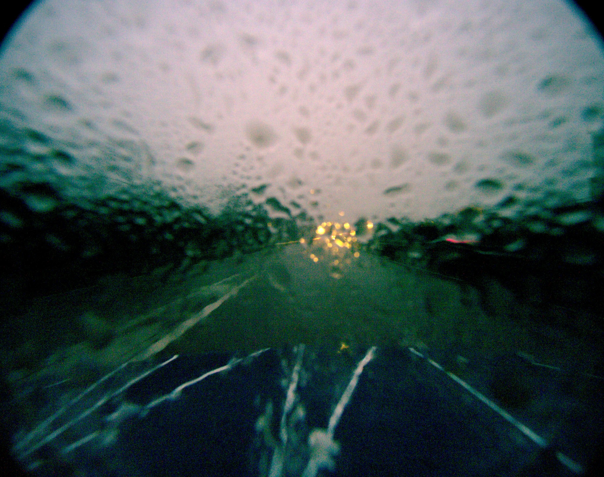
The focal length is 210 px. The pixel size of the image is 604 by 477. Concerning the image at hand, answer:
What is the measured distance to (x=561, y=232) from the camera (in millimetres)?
21244

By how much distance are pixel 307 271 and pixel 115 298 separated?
690cm

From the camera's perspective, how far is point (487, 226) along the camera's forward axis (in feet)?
105

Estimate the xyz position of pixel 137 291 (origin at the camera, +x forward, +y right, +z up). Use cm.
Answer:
(729, -569, -174)

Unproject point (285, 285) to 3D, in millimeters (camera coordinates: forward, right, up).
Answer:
(7438, -610, -1579)

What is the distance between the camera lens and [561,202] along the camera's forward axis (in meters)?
21.6

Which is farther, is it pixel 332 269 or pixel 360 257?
pixel 360 257

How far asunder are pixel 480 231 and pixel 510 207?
458 cm

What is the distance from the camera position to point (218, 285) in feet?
25.6

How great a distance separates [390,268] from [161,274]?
11863 mm

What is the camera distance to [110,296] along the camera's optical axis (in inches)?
267

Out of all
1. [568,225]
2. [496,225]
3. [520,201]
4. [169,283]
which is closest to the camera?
[169,283]

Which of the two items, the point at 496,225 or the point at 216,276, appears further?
the point at 496,225

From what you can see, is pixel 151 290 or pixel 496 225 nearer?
pixel 151 290

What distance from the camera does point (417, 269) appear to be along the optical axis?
10.3 m

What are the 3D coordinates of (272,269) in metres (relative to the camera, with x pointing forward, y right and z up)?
(11.29, -1.61, -1.52)

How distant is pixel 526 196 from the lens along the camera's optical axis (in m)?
23.3

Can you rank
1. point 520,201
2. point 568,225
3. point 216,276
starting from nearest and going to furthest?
point 216,276 < point 568,225 < point 520,201

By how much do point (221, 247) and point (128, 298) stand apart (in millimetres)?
21070

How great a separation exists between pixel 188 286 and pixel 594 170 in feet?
277

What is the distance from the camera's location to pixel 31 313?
17.8 ft

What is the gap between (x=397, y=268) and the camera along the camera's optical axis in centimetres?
1072

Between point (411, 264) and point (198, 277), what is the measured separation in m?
11.0
